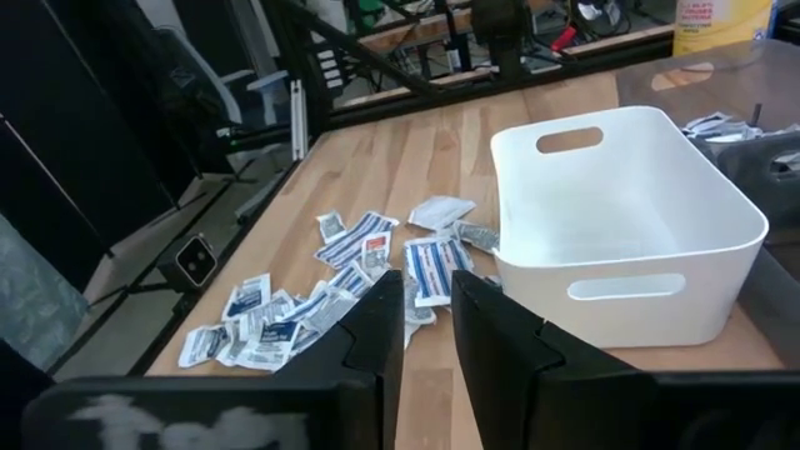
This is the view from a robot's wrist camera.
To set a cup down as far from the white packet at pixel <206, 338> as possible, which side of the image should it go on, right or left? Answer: right
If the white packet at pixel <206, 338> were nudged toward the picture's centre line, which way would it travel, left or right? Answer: right
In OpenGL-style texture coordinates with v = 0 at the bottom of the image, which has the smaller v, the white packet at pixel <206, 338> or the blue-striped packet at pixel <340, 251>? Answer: the white packet
